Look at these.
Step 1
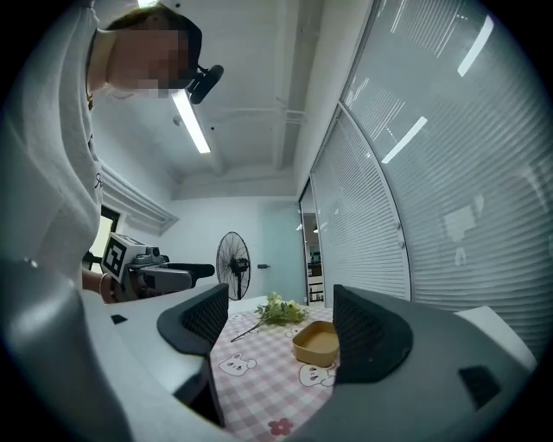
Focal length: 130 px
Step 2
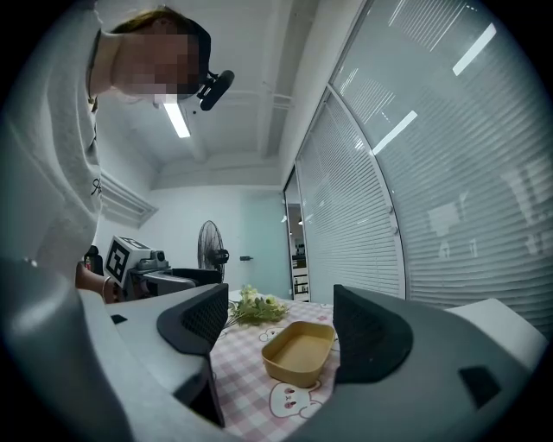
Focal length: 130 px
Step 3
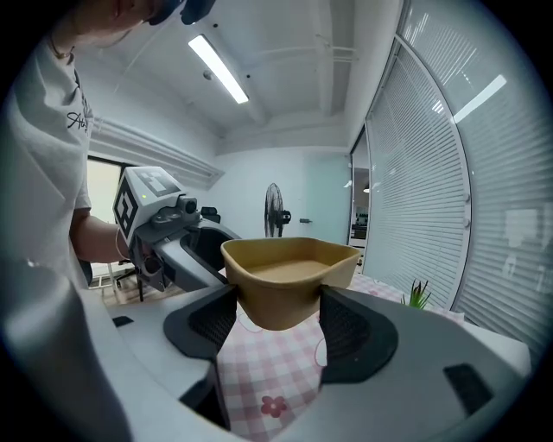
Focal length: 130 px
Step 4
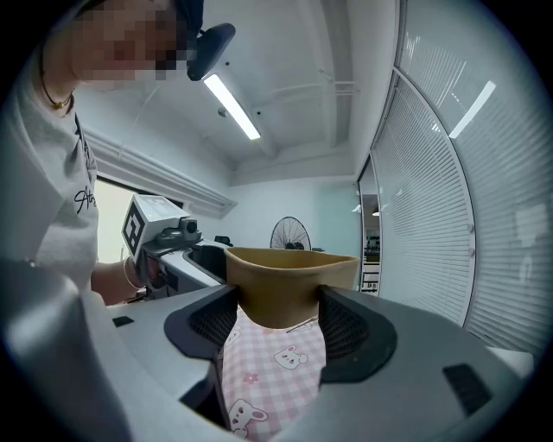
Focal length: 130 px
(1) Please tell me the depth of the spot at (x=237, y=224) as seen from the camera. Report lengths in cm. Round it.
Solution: 309 cm
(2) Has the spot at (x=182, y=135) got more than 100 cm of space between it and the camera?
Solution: yes
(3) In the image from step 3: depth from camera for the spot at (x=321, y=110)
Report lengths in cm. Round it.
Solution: 218 cm
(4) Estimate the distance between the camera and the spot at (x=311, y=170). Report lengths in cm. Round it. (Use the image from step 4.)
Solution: 271 cm
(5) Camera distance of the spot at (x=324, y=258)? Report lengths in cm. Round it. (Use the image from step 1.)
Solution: 153 cm
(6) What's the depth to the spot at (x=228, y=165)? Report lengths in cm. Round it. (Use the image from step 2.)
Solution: 279 cm
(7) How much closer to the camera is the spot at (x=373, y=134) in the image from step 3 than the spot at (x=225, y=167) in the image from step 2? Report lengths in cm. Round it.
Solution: 164 cm
